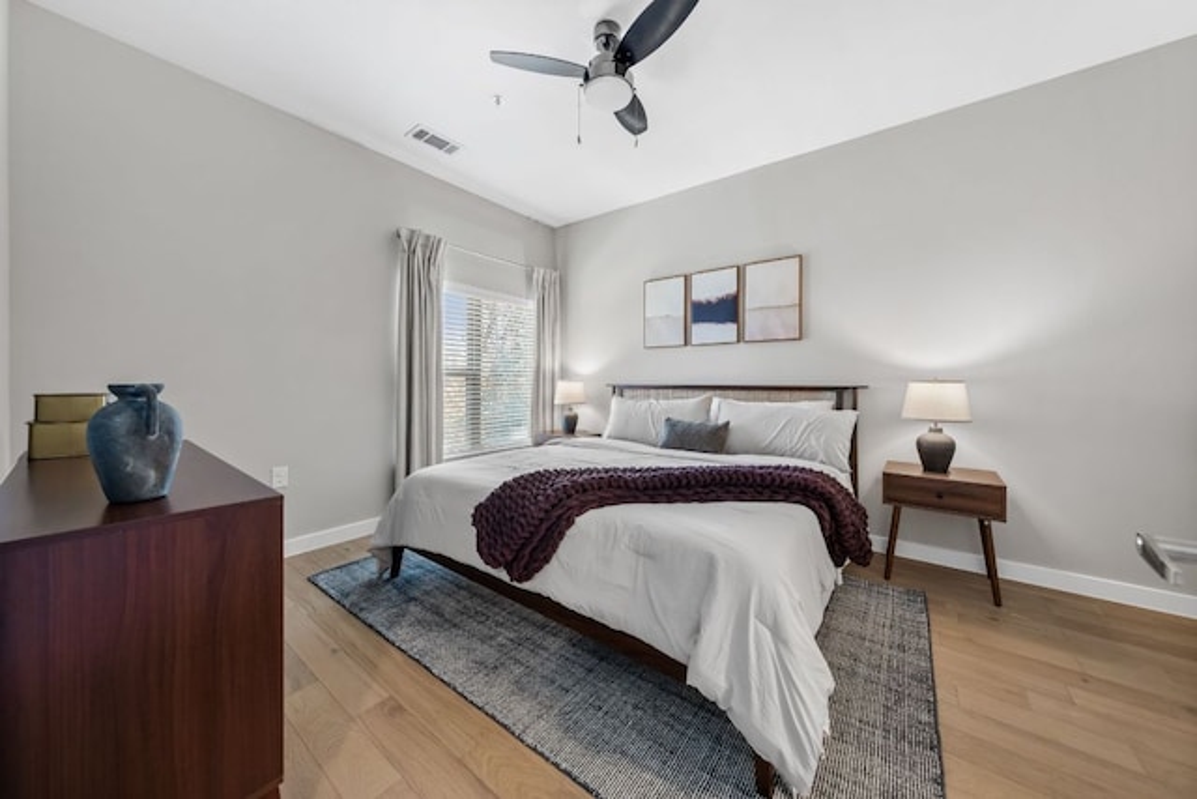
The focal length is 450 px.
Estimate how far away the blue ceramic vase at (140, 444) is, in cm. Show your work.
Opposite edges: (135, 383), (134, 502)
Real size ≈ 24.1 cm
Size in pixels = √((135 − 134)² + (502 − 383)²) = 119 px
Distance = focal length × real size ÷ size in pixels = 450 × 24.1 ÷ 119 = 91.1 cm
